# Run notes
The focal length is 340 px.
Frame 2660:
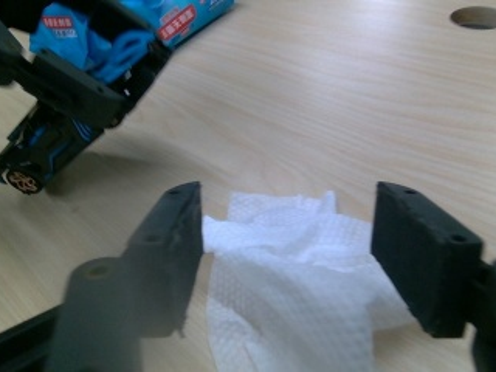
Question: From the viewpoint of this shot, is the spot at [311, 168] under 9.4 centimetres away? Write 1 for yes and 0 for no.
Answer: 0

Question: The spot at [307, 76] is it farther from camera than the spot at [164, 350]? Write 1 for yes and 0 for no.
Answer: 1

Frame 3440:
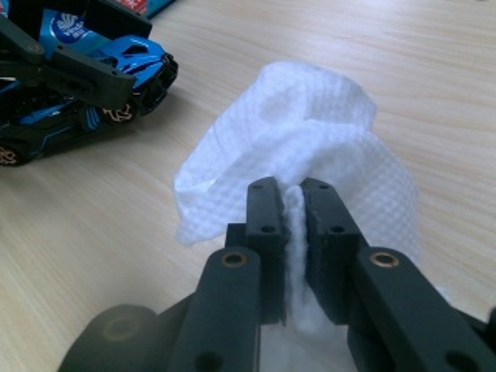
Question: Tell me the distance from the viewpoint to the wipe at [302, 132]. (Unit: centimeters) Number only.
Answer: 11.6

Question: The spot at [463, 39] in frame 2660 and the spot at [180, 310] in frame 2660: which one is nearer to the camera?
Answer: spot at [180, 310] in frame 2660

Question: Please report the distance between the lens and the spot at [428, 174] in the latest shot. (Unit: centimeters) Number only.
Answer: 16.8

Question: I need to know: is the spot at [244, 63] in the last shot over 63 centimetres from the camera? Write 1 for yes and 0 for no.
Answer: 0

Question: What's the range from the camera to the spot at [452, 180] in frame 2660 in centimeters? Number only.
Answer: 19.8

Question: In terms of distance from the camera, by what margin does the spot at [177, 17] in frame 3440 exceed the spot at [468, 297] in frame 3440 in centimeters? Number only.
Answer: 19.2

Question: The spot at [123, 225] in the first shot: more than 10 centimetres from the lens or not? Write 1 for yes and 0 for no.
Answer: 1

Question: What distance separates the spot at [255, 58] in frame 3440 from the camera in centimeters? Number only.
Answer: 25.8

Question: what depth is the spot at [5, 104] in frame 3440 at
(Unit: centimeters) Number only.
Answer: 21.9

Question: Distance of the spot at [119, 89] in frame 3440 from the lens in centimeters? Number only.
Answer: 17.6

